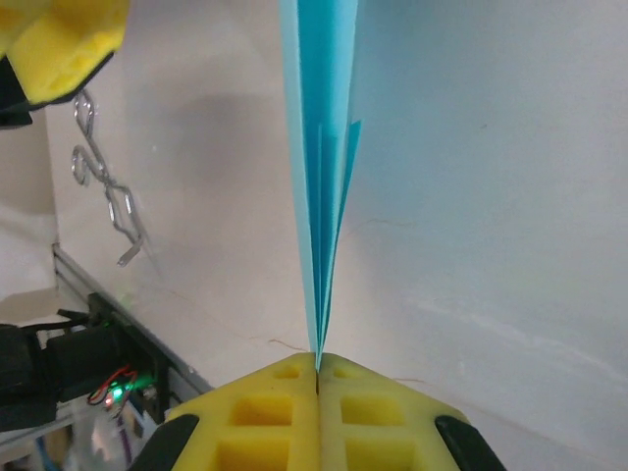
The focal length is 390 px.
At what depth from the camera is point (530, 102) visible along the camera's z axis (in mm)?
110

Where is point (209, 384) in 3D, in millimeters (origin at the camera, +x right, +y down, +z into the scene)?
(-75, 109, 281)

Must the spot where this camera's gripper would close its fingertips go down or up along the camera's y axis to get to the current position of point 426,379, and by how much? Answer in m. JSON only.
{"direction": "down", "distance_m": 0.022}

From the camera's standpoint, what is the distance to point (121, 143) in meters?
0.347

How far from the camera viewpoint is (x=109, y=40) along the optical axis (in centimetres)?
15.2

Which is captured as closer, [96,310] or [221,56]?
[221,56]

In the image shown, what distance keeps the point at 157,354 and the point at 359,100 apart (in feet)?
0.951

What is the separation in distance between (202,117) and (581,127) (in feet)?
0.661

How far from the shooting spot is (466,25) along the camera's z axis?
4.70 inches

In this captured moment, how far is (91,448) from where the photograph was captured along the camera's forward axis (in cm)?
59.9

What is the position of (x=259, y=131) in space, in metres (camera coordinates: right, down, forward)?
(-0.027, -0.054, 0.201)

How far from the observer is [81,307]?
53.8 cm

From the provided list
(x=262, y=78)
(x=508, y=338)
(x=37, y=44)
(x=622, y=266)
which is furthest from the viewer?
(x=262, y=78)

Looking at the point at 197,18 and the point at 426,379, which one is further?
the point at 197,18

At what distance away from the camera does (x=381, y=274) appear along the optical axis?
156 mm

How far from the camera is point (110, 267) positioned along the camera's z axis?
0.419 metres

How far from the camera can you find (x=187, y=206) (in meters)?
0.269

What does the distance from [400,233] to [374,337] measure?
1.87 inches

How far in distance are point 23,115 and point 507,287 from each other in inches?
8.16

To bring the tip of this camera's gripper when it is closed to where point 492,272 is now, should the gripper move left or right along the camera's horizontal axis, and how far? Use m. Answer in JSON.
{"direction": "right", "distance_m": 0.057}

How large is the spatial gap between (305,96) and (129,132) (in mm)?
305

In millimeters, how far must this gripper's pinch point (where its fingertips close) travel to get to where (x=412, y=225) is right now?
71

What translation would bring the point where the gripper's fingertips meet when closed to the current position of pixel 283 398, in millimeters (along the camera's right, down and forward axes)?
(-7, -4, -23)

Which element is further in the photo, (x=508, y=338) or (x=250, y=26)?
(x=250, y=26)

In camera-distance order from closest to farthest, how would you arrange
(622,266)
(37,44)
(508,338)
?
(622,266) → (508,338) → (37,44)

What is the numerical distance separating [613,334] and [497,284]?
3.2 centimetres

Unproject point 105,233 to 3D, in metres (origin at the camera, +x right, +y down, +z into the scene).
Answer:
(-0.222, -0.003, 0.411)
